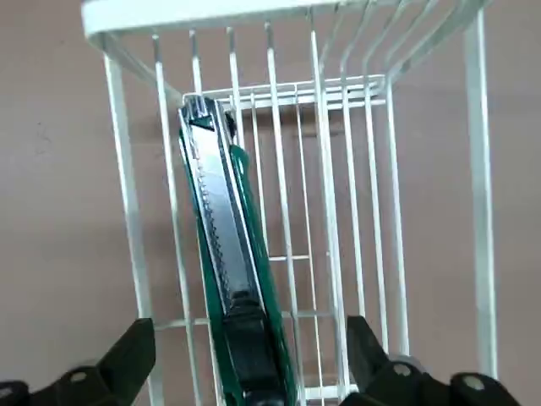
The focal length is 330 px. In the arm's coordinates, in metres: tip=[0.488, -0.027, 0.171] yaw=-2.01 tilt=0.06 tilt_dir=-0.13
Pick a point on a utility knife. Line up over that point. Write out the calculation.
Utility knife: pixel (224, 271)
Where the gripper would land: (253, 319)
Gap right in the image: about -0.014 m
Gap up in the image: about 0.022 m
Image right, in the arm's axes = (cos(yaw), sin(yaw)) = (cos(-2.01), sin(-2.01)) = (-0.425, -0.905)
Image up, in the arm's axes = (-sin(yaw), cos(yaw)) = (0.905, -0.425)
Move = gap right * image right + gap up * image up = -0.014 * (-0.425, -0.905) + 0.022 * (0.905, -0.425) = (0.026, 0.003) m
New position = tip + move = (0.488, -0.027) + (0.026, 0.003) = (0.514, -0.024) m
Distance to move = sqrt(0.026^2 + 0.003^2) = 0.026 m
Already lined up (within 0.02 m)? 0.026 >= 0.02, so no
